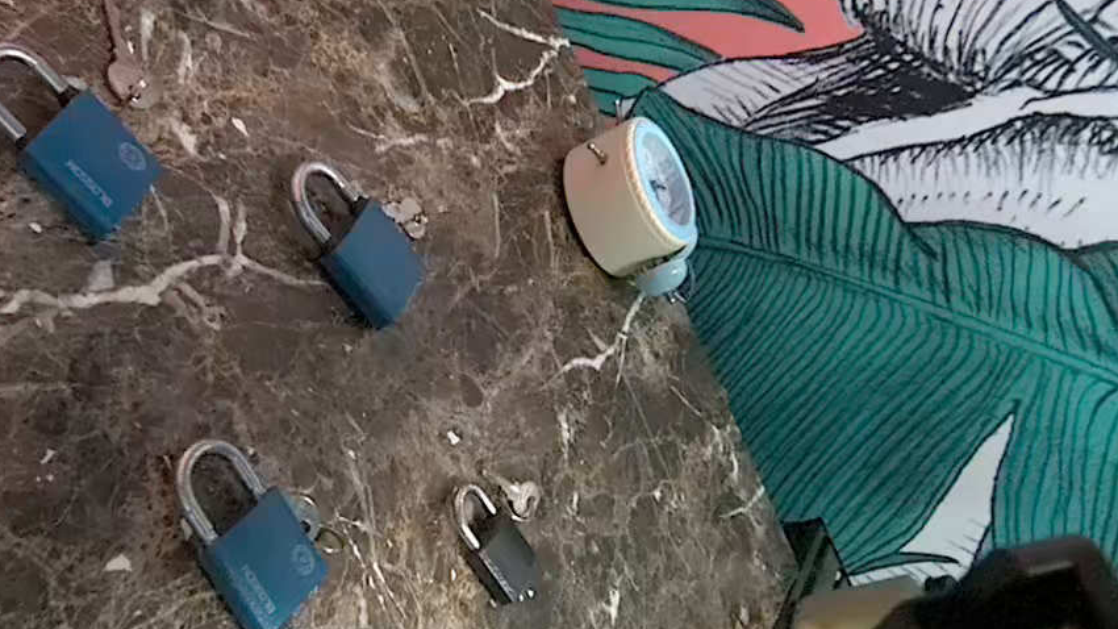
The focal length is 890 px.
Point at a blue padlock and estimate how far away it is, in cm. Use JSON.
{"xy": [263, 566], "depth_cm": 29.6}
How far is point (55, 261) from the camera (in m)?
0.288
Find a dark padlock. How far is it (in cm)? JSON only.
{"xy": [500, 555], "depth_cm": 39.9}
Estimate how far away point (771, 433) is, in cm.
74.0
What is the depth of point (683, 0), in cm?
67.4
